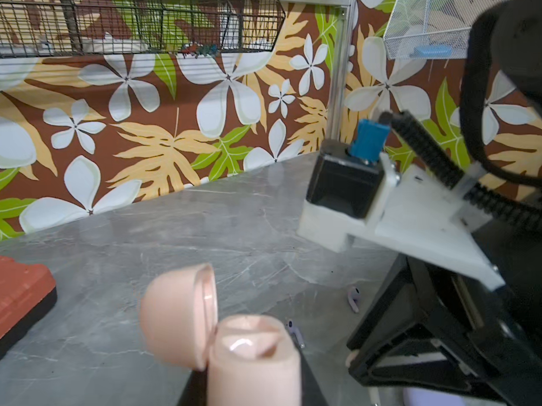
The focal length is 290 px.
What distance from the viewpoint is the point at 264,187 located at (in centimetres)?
67.8

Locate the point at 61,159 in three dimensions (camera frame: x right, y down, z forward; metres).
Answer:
(-0.397, -0.077, 0.520)

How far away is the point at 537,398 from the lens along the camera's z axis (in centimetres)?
12.9

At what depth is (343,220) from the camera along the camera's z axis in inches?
5.61

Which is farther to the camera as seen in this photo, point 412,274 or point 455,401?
point 455,401

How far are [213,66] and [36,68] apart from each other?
0.337 m

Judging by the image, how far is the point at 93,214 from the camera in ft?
1.936

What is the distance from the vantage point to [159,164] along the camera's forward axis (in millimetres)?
645

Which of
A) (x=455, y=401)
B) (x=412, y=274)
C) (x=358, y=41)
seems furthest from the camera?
(x=358, y=41)

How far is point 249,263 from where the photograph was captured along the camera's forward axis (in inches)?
17.70

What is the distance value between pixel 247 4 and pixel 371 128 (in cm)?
62.3

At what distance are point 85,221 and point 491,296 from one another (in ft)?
1.974

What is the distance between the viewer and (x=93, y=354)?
0.308m

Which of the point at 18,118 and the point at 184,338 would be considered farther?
the point at 18,118

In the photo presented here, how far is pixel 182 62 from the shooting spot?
1.963 feet

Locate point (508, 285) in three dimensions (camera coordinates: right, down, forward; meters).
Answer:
(0.106, 0.034, 0.141)

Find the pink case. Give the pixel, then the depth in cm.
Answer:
(252,374), 5.9 cm

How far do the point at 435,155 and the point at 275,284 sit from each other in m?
0.308
